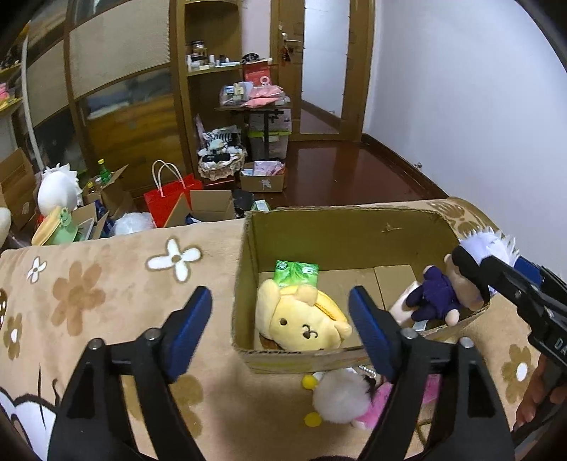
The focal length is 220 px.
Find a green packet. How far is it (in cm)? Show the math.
Pixel: (296, 273)
Edges: (273, 273), (317, 277)
Size in pixels = √((317 - 273)² + (277 - 273)²) = 44 px
Physical size ≈ 5.1 cm
Depth = focal length · physical size / size in pixels = 220 · 5.1 / 44 = 25.5 cm
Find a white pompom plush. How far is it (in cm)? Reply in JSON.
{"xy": [340, 397], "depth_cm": 14.8}
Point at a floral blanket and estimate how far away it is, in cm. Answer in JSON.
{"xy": [106, 284], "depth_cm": 26.5}
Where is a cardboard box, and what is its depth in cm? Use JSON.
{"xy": [340, 227], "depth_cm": 24.0}
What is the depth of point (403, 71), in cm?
115.5
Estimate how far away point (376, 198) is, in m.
1.27
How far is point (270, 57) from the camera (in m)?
1.25
